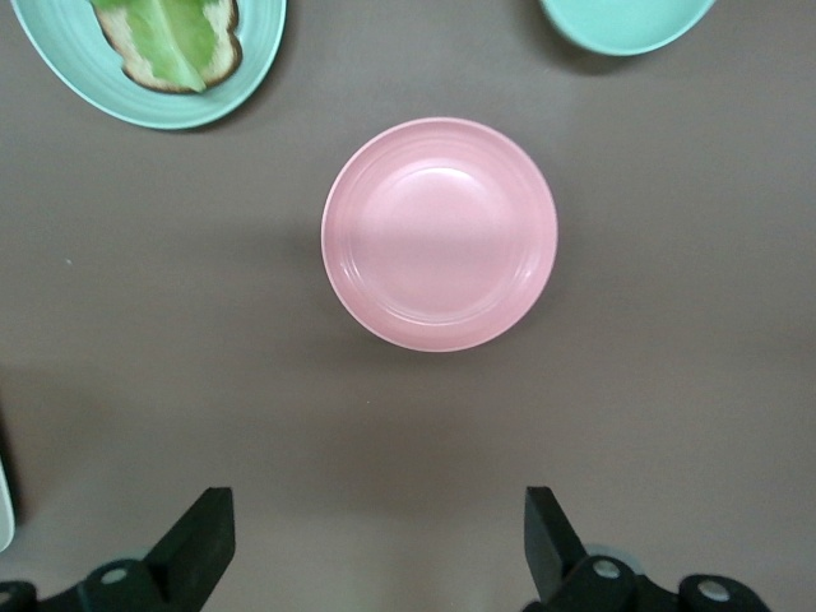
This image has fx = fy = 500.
The breadth of the pink plate at (x=440, y=226) is about 195 mm.
The blue plate at (x=64, y=31) sits 371 mm from the camera.
